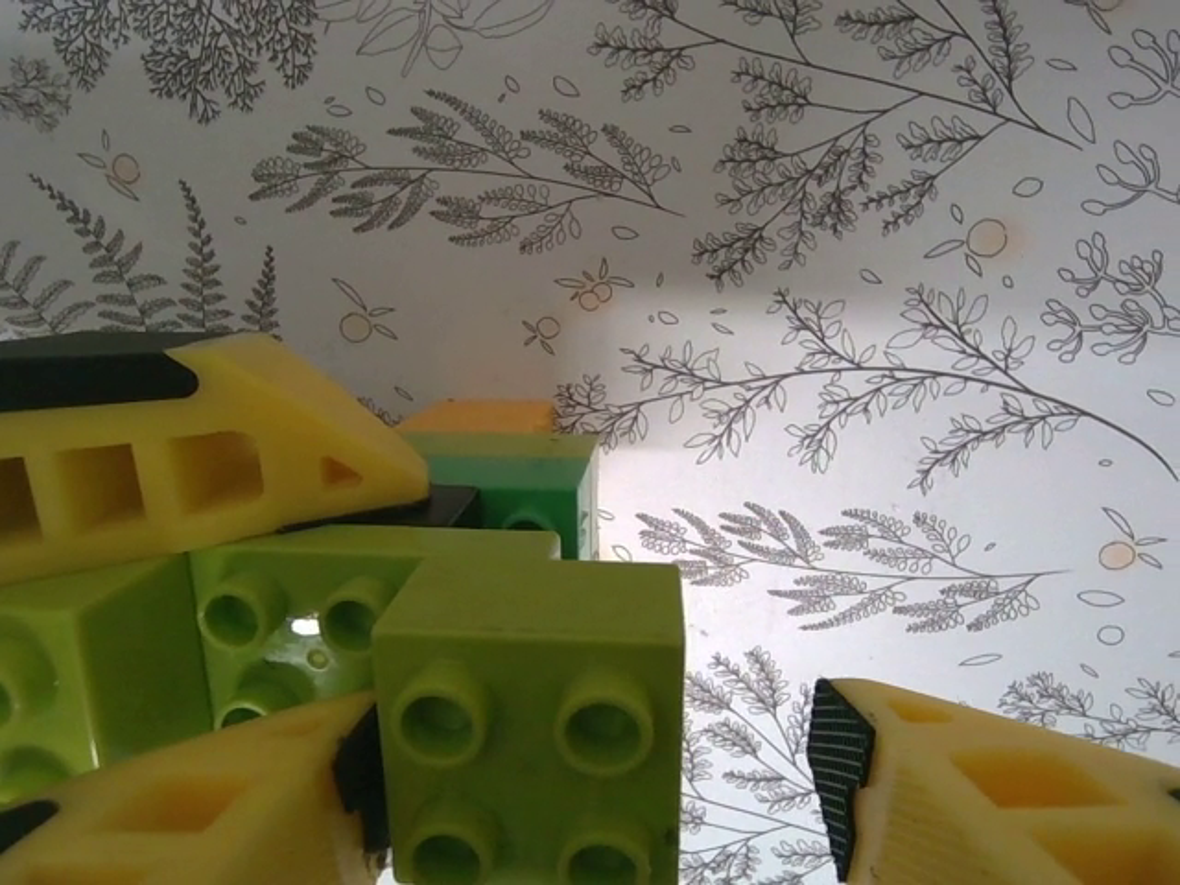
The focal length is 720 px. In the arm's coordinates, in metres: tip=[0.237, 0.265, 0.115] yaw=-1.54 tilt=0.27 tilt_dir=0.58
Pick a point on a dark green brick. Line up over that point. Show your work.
Dark green brick: pixel (526, 483)
Going straight down, the gripper lands at: (604, 716)
Error right in the image: about -0.016 m
Error up in the image: about 0.023 m
Image right, in the arm's axes = (cos(yaw), sin(yaw)) = (cos(-1.54), sin(-1.54)) = (0.031, -1.000)
Image up, in the arm's axes = (-sin(yaw), cos(yaw)) = (1.000, 0.031)
Move = error right * image right + error up * image up = -0.016 * (0.031, -1.000) + 0.023 * (1.000, 0.031) = (0.023, 0.017) m
New position = tip + move = (0.237, 0.265) + (0.023, 0.017) = (0.260, 0.282) m
Length of the move = sqrt(0.023^2 + 0.017^2) = 0.029 m
Lined up before the move (within 0.02 m)? 0.029 >= 0.02, so no
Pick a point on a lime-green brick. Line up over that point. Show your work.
Lime-green brick: pixel (526, 708)
Going straight down, the gripper lands at: (604, 716)
Error right in the image: about -0.006 m
Error up in the image: about 0.012 m
Image right, in the arm's axes = (cos(yaw), sin(yaw)) = (cos(-1.54), sin(-1.54)) = (0.031, -1.000)
Image up, in the arm's axes = (-sin(yaw), cos(yaw)) = (1.000, 0.031)
Move = error right * image right + error up * image up = -0.006 * (0.031, -1.000) + 0.012 * (1.000, 0.031) = (0.012, 0.006) m
New position = tip + move = (0.237, 0.265) + (0.012, 0.006) = (0.249, 0.271) m
Length of the move = sqrt(0.012^2 + 0.006^2) = 0.013 m
Lined up before the move (within 0.02 m)? 0.013 < 0.02, so yes
